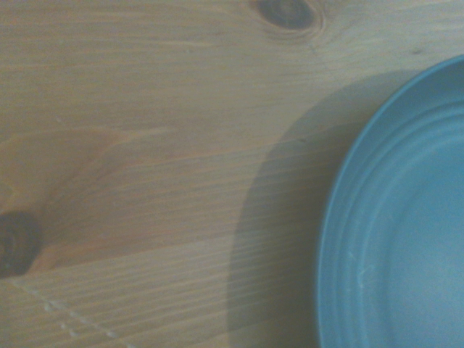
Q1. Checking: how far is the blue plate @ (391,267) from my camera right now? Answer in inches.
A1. Approx. 7 inches.

